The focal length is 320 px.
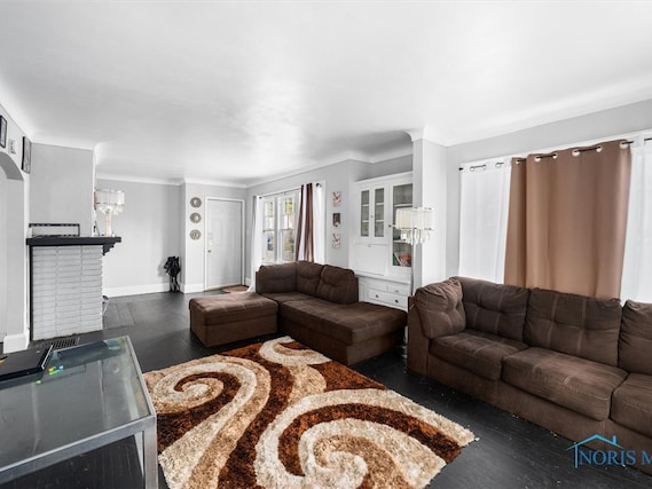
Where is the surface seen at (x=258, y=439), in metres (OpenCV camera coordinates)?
(-0.43, 1.24, 2.01)

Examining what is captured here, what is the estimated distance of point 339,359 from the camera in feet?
10.6

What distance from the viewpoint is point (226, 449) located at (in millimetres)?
1916

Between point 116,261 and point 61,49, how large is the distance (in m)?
5.45

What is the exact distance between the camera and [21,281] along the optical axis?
3.56m

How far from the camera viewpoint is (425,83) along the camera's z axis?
2.45m

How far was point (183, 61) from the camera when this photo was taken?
7.10ft

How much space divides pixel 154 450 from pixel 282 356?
1889 millimetres

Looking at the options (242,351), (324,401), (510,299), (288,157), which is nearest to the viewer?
(324,401)

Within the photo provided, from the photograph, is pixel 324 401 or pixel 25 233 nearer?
pixel 324 401

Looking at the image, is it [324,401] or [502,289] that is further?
[502,289]

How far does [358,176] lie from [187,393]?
3438 mm

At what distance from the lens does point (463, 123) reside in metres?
3.28

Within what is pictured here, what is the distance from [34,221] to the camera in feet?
12.9

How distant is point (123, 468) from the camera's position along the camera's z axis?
183 centimetres

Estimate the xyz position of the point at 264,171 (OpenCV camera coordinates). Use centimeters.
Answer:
(-116, -137, 596)

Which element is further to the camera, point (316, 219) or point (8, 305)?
point (316, 219)

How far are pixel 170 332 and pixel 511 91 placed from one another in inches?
180

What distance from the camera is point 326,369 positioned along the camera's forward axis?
3.04 m

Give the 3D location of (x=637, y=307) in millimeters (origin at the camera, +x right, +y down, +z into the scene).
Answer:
(2273, 461, 2289)

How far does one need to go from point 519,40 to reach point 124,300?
22.9 feet

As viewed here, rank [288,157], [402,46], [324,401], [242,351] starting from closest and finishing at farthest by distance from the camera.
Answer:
[402,46] → [324,401] → [242,351] → [288,157]

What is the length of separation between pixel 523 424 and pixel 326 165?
4.00 meters
